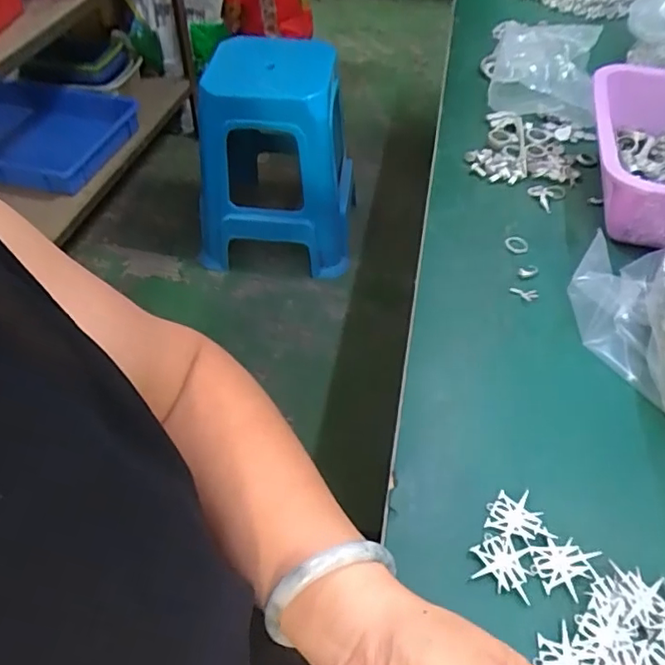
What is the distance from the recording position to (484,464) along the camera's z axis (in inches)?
14.62

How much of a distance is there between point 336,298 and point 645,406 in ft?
3.622

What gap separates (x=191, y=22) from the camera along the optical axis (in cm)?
157.3

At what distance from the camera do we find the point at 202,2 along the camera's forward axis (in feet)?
4.942

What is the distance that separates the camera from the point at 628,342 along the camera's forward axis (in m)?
0.439

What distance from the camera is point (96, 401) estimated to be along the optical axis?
22.2cm

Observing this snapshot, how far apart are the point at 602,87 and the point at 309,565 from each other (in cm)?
58.4

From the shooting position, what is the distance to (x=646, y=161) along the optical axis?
22.26 inches

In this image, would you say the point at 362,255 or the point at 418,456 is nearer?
the point at 418,456

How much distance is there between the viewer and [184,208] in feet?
5.224

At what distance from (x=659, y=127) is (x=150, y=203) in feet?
4.496

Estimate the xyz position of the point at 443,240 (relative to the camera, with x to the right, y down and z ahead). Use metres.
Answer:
(0.101, -0.084, 0.512)

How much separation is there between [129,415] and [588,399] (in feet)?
1.050

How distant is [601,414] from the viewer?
39.9 centimetres

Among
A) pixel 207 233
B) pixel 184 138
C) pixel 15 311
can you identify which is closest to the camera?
pixel 15 311

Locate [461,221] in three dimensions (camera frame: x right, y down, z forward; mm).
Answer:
(123, -105, 532)

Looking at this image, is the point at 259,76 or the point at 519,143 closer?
the point at 519,143

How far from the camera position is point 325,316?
4.741 ft

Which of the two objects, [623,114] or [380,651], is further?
[623,114]

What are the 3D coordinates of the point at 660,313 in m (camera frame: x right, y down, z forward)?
(0.241, -0.014, 0.411)

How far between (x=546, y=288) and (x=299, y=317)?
3.267ft

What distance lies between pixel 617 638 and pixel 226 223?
4.142 feet

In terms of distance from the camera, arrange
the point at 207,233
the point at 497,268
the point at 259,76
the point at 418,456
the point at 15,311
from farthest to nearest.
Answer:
the point at 207,233
the point at 259,76
the point at 497,268
the point at 418,456
the point at 15,311
